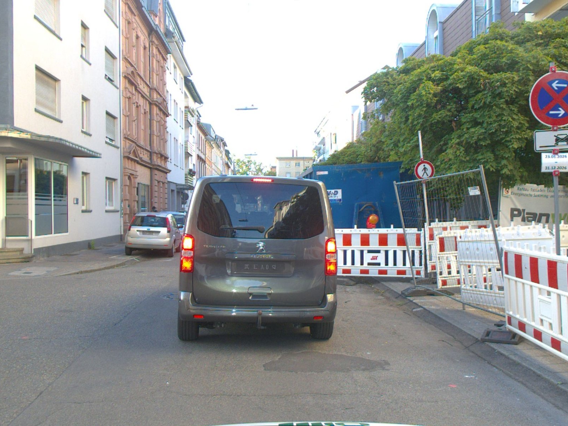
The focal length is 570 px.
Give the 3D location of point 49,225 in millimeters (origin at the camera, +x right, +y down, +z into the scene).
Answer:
(-7579, 400, 18665)

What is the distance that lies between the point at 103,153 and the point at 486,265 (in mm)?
20113

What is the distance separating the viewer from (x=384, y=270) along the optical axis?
40.0 ft

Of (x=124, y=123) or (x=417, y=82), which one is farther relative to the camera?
(x=124, y=123)

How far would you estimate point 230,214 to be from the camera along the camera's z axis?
6.30 m

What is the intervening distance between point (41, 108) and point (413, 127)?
11816 mm

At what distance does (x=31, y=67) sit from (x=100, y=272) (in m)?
6.59

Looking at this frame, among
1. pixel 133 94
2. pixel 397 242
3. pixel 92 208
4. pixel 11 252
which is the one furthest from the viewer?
pixel 133 94

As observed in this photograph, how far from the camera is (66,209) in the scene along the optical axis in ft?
66.2

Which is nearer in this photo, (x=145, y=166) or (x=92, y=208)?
(x=92, y=208)

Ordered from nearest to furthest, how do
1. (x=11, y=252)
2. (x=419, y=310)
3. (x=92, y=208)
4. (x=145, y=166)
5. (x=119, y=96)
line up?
1. (x=419, y=310)
2. (x=11, y=252)
3. (x=92, y=208)
4. (x=119, y=96)
5. (x=145, y=166)

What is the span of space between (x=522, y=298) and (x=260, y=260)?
9.60ft

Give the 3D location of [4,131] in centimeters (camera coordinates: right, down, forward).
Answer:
(-757, -212, 1566)

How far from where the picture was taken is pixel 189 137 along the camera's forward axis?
56.3 metres

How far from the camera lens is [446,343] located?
6.78m

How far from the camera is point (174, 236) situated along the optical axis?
65.0 feet

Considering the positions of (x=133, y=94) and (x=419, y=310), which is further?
(x=133, y=94)

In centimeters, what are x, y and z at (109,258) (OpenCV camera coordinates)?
(-559, 139, 1853)

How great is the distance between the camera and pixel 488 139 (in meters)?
11.0

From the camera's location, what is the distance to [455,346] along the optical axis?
6.66 metres

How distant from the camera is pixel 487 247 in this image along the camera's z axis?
26.3ft

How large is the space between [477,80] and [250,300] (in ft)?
24.3

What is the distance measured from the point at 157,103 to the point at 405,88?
25.4 meters
